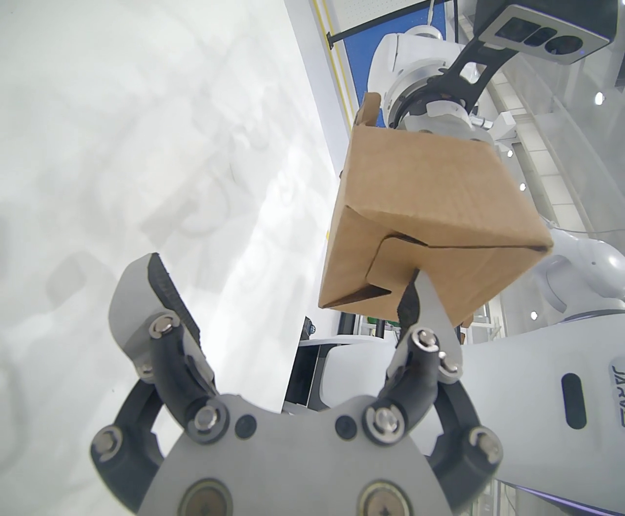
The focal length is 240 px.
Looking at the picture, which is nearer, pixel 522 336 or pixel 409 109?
pixel 409 109

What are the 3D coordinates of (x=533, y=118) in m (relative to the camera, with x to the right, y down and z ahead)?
(4.279, -2.603, 3.865)

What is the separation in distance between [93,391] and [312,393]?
62.3 centimetres

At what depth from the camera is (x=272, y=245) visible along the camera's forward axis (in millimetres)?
361

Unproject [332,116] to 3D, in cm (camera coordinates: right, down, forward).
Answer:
(34.6, -147.7, 234.6)

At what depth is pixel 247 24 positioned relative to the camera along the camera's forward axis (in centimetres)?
29.4

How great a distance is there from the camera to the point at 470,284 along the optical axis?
10.6 cm

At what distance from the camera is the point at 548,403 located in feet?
0.940

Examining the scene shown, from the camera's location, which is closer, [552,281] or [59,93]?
[59,93]

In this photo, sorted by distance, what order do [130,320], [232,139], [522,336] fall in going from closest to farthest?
[130,320], [232,139], [522,336]

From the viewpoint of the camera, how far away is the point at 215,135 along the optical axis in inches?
9.93

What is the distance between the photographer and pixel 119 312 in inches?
3.16

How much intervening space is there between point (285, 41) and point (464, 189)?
459 mm

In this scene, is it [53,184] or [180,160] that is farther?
[180,160]

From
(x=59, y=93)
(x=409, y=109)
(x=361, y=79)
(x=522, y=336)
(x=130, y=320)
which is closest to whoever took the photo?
(x=130, y=320)

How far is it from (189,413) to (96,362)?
14.7 cm

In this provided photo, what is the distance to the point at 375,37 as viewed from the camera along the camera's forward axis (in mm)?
2036

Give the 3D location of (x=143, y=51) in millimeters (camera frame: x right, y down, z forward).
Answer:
(-128, -174, 179)

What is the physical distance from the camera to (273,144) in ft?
1.176

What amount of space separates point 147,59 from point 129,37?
0.061ft

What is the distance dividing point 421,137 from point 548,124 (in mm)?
5911

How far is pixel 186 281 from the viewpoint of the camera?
0.222 metres

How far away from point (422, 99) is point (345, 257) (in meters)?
0.178
